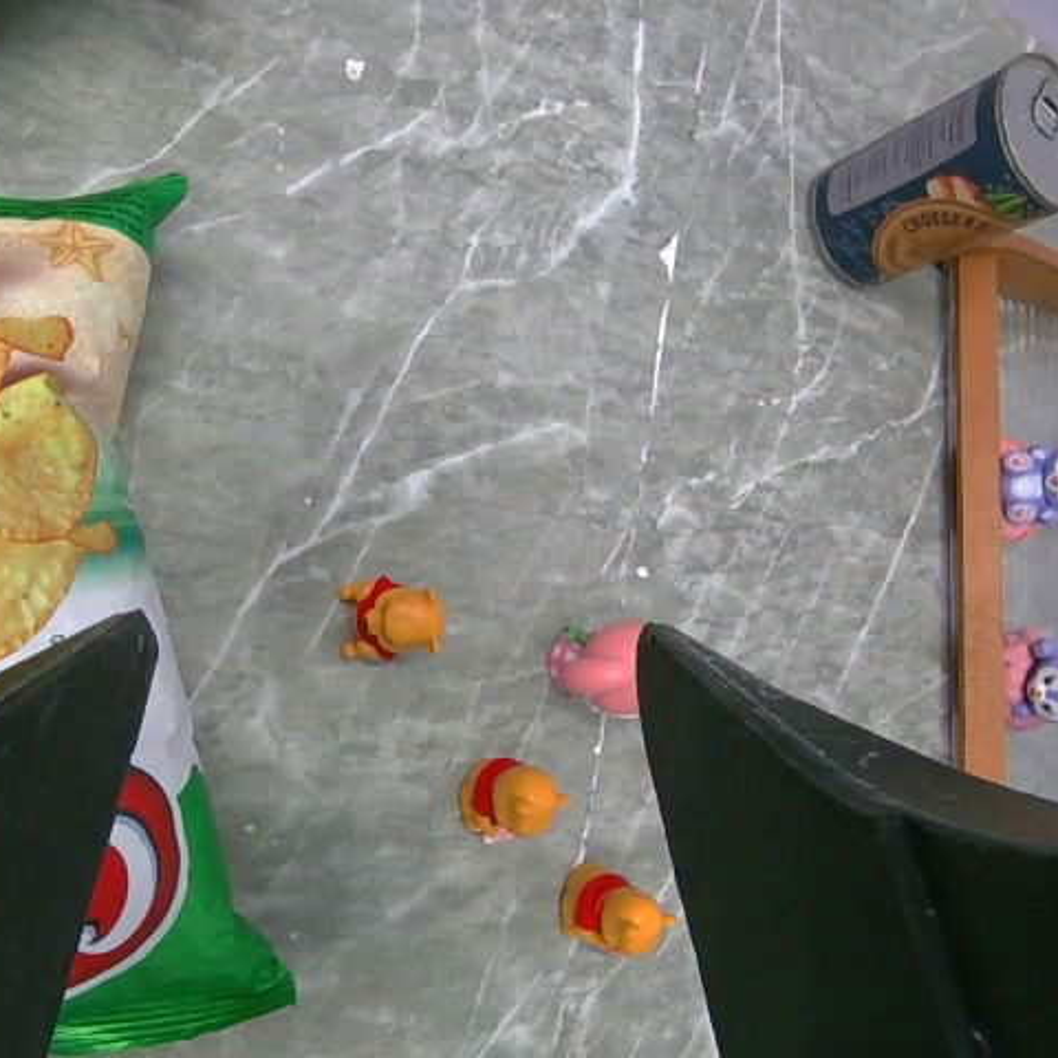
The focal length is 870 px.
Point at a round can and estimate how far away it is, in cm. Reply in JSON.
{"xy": [1003, 155], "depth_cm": 38.2}
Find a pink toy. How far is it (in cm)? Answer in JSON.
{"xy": [591, 666], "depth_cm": 34.0}
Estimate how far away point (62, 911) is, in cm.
11.5
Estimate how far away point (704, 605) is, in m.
0.419
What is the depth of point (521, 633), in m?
0.375
